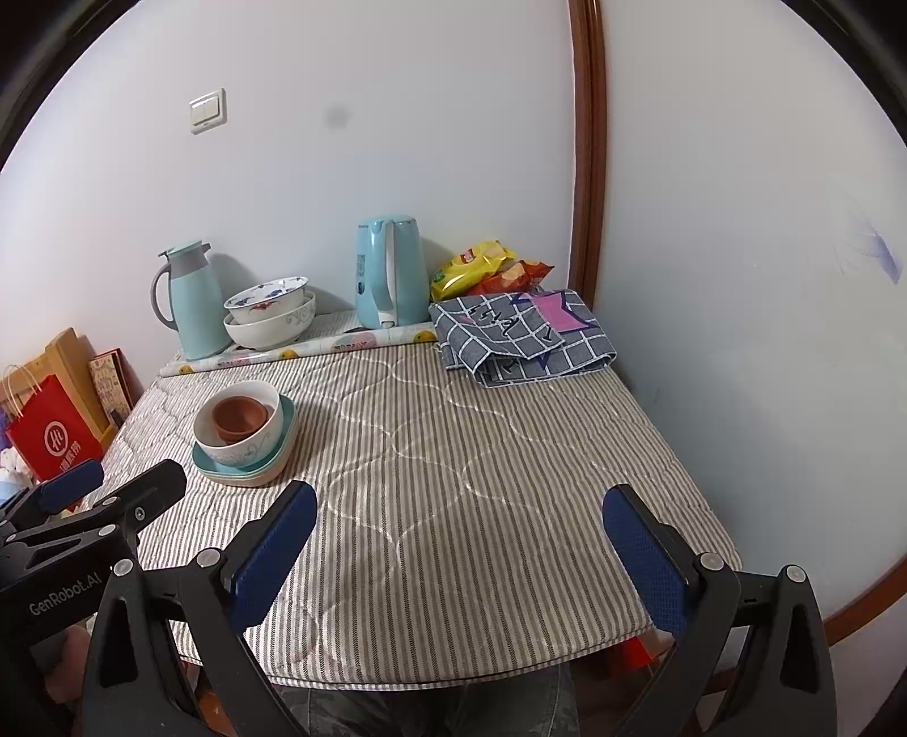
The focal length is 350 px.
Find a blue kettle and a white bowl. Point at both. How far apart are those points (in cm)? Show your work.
Blue kettle: pixel (391, 275), depth ≈ 56.3 cm
White bowl: pixel (256, 446), depth ≈ 33.2 cm
Offset across the image ≈ 27.6 cm
Depth offset = 56.3 − 33.2 = 23.1 cm
Distance = √(offset across the image² + depth offset²) = √(27.6² + 23.1²) = 36.0 cm
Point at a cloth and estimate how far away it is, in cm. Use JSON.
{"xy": [458, 556], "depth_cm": 30.1}
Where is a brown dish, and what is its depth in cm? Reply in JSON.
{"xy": [237, 418], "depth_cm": 37.3}
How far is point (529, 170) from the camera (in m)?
0.64
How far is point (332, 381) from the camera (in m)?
0.52
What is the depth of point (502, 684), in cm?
21.5
